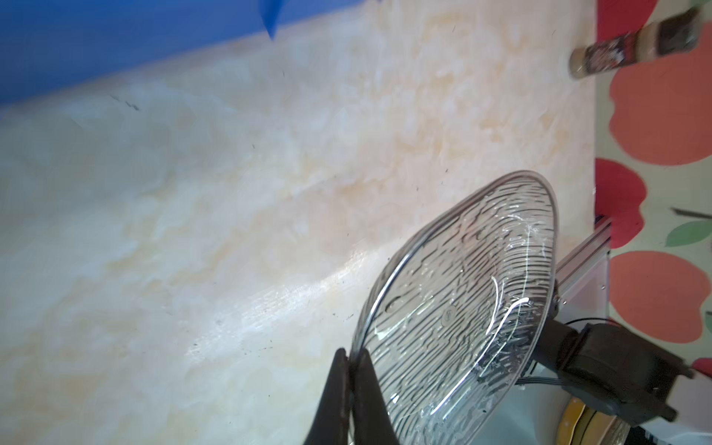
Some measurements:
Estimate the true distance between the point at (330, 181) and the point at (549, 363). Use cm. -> 36.8 centimetres
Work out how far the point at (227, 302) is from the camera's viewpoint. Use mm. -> 196 millimetres
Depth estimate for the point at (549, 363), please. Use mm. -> 329 millimetres
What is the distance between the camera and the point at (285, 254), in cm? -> 21.1 centimetres
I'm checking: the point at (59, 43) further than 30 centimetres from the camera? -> No
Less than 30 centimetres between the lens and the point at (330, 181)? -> Yes
